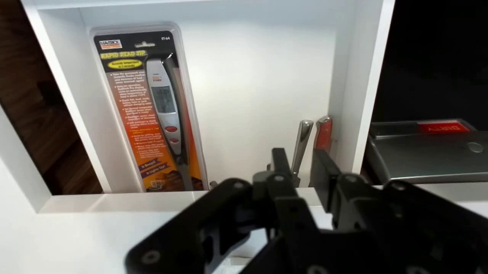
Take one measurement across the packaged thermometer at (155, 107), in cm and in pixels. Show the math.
Physical size ≈ 12.2 cm
Edge pixels: (118, 115), (192, 101)
Size in pixels = √((192 − 118)² + (115 − 101)²) = 75 px
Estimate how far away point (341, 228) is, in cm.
12.2
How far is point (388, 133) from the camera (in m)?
0.510
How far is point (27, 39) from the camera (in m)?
0.387
